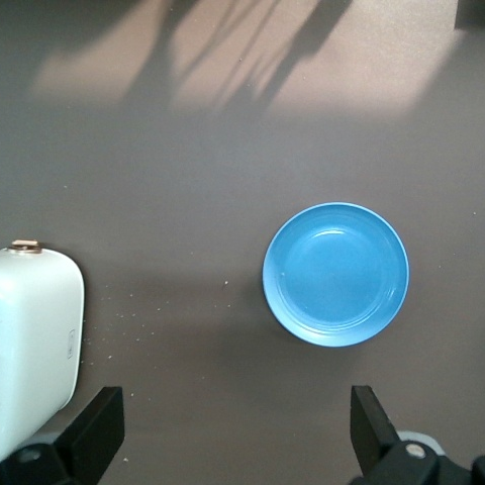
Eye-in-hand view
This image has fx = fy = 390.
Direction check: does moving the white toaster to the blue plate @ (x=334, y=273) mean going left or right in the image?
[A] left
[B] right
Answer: B
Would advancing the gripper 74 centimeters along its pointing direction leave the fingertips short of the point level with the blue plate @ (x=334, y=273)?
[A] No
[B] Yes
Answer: A
